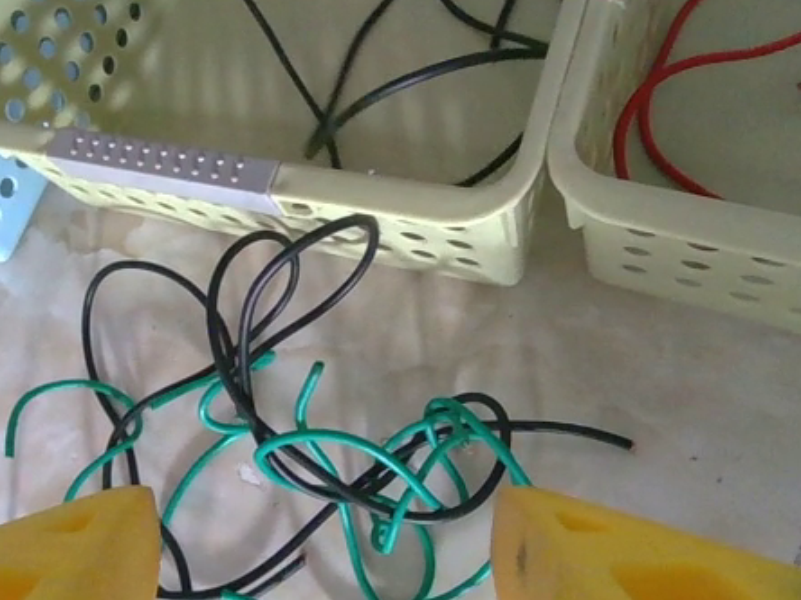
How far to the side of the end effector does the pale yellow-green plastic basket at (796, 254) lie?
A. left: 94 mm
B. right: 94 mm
B

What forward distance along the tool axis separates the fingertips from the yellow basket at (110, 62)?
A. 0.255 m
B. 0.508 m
A

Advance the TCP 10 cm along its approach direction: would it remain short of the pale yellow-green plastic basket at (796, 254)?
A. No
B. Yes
A

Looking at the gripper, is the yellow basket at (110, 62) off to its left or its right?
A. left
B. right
A

